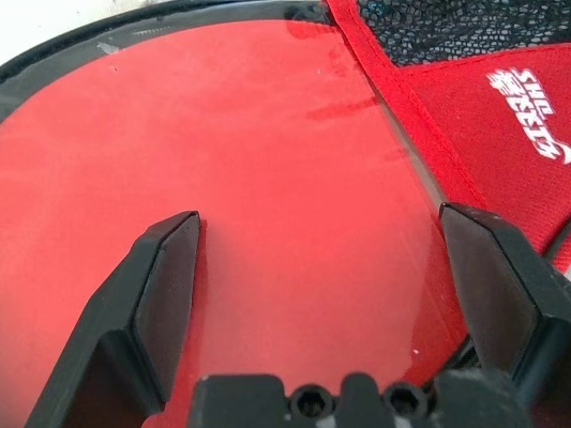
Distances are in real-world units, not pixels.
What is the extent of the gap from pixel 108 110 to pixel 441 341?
0.131 meters

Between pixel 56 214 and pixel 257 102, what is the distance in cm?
7.5

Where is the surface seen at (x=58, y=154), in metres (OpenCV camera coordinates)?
(-0.074, -0.019, 0.138)

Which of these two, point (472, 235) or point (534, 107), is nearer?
point (472, 235)

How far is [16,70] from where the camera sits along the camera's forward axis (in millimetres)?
150

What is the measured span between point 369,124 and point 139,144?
7.9cm

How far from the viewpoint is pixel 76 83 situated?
150 mm

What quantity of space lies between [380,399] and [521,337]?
36 millimetres

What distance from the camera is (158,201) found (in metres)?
0.133

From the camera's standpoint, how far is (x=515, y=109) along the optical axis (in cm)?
14.8

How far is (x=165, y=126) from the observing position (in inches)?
5.73

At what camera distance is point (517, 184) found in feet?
0.443

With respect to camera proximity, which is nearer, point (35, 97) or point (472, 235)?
point (472, 235)

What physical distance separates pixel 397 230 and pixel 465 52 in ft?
0.265

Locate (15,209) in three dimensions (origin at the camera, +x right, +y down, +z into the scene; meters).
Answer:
(-0.082, -0.001, 0.129)

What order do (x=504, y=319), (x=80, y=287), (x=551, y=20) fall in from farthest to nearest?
(x=551, y=20) > (x=80, y=287) > (x=504, y=319)

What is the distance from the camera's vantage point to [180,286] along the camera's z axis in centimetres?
10.8

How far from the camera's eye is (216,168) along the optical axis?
0.139m

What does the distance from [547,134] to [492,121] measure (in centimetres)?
1.9

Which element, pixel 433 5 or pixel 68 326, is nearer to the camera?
pixel 68 326

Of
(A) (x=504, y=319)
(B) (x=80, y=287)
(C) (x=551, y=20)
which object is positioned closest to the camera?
(A) (x=504, y=319)

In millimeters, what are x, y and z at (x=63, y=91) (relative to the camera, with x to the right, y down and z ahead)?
(-78, -43, 149)

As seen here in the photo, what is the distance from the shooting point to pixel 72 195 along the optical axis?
0.133 m
